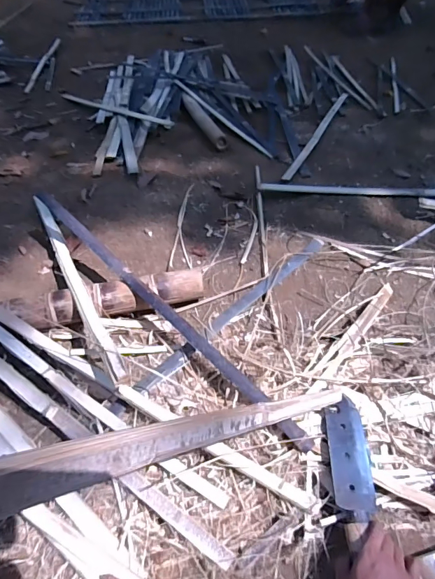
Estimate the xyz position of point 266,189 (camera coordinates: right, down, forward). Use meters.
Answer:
(0.164, -0.338, 1.339)

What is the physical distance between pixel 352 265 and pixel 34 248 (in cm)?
88.1

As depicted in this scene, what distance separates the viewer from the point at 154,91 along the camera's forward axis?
1.956 meters

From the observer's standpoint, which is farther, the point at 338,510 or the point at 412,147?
the point at 412,147

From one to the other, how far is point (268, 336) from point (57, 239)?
62.6 centimetres

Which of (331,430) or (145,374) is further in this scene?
(145,374)

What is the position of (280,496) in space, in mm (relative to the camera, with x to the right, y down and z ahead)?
(103, 338, 674)

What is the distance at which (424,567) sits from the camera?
600 mm

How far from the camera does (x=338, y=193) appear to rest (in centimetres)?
131.4

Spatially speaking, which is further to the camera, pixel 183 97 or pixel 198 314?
pixel 183 97

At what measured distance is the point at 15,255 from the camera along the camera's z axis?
3.732ft

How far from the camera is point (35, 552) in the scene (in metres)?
0.648

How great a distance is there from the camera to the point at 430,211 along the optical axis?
48.75 inches

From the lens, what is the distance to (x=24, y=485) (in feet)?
0.596

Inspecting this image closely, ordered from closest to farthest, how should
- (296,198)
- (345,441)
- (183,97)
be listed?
(345,441)
(296,198)
(183,97)

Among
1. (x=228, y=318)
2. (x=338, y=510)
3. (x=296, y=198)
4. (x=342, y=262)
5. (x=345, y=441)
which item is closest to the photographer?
(x=338, y=510)

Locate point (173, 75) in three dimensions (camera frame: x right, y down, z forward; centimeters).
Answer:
(-23.2, -114.3, 211.1)

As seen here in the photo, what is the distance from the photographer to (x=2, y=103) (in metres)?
2.046

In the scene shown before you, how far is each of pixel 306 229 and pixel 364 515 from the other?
2.485 feet

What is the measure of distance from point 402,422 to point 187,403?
1.337ft

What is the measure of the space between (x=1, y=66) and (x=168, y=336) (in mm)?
2336

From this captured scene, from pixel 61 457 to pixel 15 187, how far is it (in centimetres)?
145.4

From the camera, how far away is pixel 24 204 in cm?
133.6
